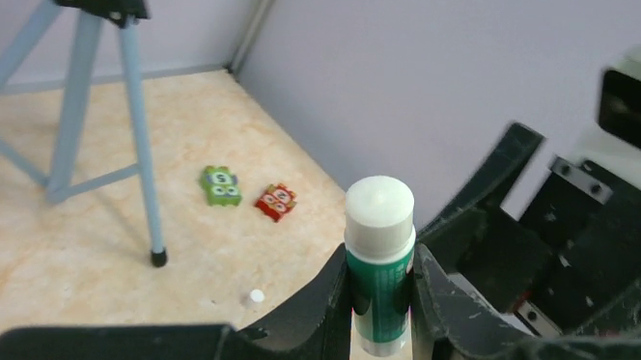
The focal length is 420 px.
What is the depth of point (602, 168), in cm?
22.6
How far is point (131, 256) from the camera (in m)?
0.52
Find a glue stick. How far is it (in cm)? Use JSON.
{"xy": [380, 233], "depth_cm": 10.7}
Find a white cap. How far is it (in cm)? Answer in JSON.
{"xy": [377, 195], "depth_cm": 10.7}
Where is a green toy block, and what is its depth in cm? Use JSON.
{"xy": [218, 180], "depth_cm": 65.8}
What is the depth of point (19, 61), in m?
0.34
